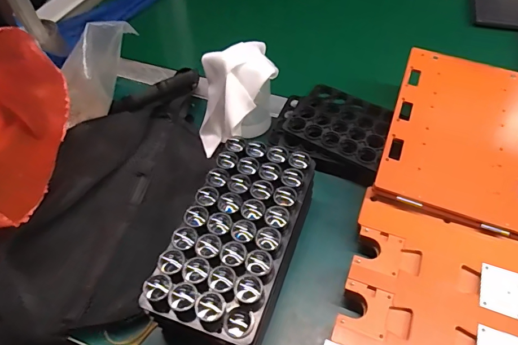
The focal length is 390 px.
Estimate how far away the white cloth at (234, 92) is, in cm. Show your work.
Edges: (213, 51), (210, 157)
Physical span: about 13.1 cm
Span in the image = sqrt((213 - 210)^2 + (157 - 51)^2) = 106 px
Depth = focal length * physical span / span in the image = 390 * 13.1 / 106 = 48.2 cm
